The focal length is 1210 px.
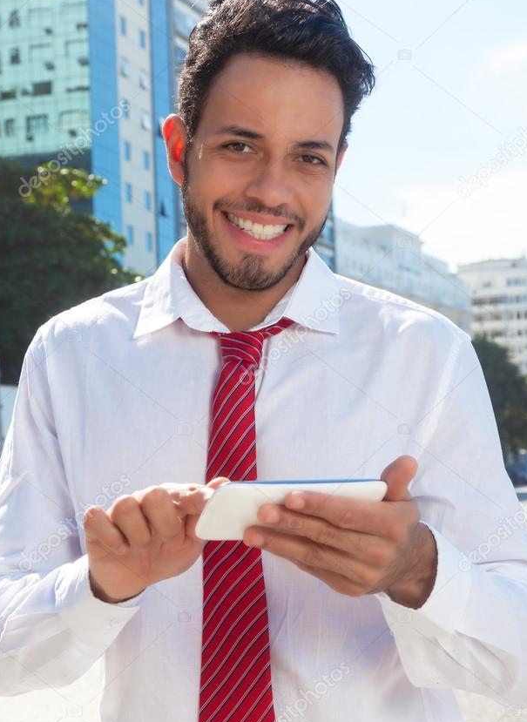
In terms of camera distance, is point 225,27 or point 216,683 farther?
point 225,27

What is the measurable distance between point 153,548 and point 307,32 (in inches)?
39.3

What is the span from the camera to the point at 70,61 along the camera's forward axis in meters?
54.6

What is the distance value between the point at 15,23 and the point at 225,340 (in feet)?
188

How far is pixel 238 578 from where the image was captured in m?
1.87

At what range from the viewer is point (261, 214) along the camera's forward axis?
6.91 feet

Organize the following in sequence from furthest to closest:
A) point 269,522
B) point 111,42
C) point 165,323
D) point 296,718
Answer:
1. point 111,42
2. point 165,323
3. point 296,718
4. point 269,522

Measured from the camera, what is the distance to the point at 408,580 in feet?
5.46

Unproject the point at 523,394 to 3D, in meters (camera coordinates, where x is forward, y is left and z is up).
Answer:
(68.74, -14.73, -1.93)

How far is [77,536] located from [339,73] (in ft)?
3.08

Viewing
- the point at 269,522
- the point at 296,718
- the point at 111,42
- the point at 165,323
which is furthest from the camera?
the point at 111,42

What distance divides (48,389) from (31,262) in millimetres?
29249

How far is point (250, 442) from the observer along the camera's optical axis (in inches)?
76.9

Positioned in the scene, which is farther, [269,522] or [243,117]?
[243,117]

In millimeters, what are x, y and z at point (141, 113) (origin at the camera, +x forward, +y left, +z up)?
(59948, 6035, 12237)

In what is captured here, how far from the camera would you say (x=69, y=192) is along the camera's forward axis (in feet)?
106

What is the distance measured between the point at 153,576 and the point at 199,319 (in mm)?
607

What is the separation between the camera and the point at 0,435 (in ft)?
72.2

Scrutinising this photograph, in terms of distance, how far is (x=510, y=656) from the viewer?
1.75 metres

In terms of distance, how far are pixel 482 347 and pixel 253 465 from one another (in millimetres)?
65423

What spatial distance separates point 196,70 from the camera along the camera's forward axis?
2253 mm

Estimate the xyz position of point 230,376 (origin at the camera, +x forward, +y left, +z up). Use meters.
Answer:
(2.02, 0.06, -0.03)
